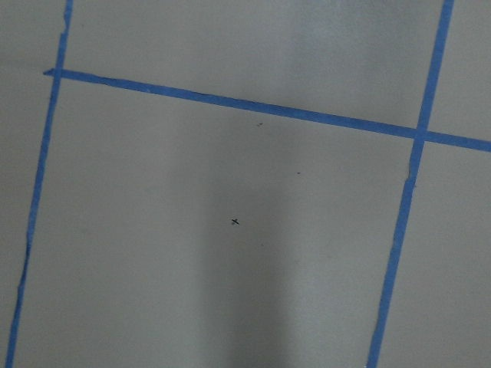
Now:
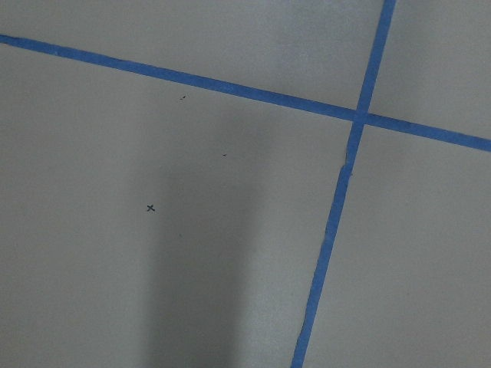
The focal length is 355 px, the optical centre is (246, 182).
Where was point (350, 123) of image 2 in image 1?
[412, 140]
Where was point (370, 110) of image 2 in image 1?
[429, 128]
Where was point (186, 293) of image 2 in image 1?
[267, 296]
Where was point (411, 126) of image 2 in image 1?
[468, 140]
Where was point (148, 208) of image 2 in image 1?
[232, 222]
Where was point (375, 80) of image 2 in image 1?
[432, 101]
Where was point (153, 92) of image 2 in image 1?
[233, 121]
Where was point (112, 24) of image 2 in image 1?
[196, 65]
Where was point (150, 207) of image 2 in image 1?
[235, 221]
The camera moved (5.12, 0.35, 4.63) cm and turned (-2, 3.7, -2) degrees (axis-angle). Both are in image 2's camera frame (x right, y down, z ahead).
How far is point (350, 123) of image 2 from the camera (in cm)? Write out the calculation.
Match in image 1: (412, 140)
Lens distortion: small
With the camera's turn undone = (412, 140) rotated by (2, -3.7, 2) degrees = (387, 134)
Parallax in x = 387 - 350 = 37 px
Pixels from centre = 387 - 246 = 141 px
Depth = (focal length * move right - pixels from centre * move ahead) / parallax = (355 * 5.12 - 141 * 4.63) / 37 = (1817.6 - 652.83) / 37 = 1164.77 / 37 = 31.5 cm
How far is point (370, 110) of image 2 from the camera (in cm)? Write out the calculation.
Match in image 1: (429, 128)
Lens distortion: small
With the camera's turn undone = (429, 128) rotated by (2, -3.7, 2) degrees = (404, 123)
Parallax in x = 404 - 370 = 34 px
Pixels from centre = 404 - 246 = 158 px
Depth = (focal length * move right - pixels from centre * move ahead) / parallax = (355 * 5.12 - 158 * 4.63) / 34 = (1817.6 - 731.54) / 34 = 1086.06 / 34 = 31.9 cm
